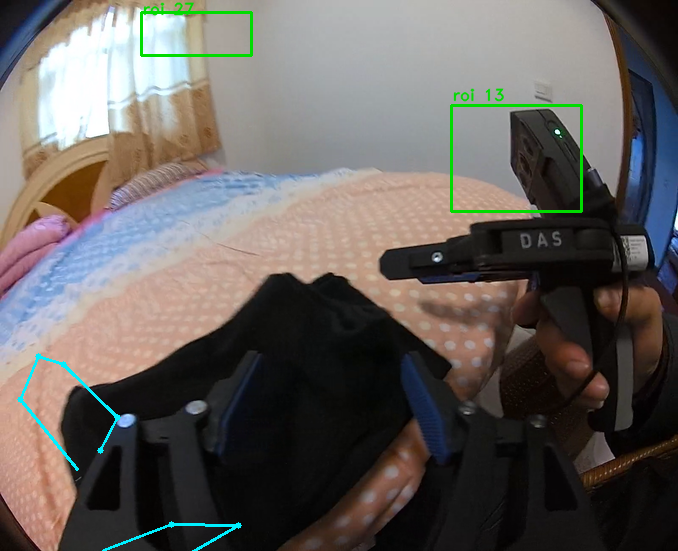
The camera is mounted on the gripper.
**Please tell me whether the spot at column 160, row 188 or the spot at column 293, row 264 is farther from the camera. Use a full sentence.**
Of the spot at column 160, row 188 and the spot at column 293, row 264, the one farther from the camera is the spot at column 160, row 188.

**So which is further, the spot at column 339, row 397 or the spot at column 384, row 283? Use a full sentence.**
Of the two, the spot at column 339, row 397 and the spot at column 384, row 283, the farther is the spot at column 384, row 283.

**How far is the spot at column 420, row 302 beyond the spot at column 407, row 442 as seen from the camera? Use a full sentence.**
How much farther the spot at column 420, row 302 is than the spot at column 407, row 442 from the camera: 11.1 cm.

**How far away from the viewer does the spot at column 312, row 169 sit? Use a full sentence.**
The spot at column 312, row 169 is at a depth of 177.5 cm.

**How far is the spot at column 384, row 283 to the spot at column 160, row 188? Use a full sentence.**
The vector from the spot at column 384, row 283 to the spot at column 160, row 188 has a length of 148.0 cm.

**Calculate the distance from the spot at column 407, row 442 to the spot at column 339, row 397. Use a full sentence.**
The segment joining the spot at column 407, row 442 and the spot at column 339, row 397 has a length of 5.7 cm.

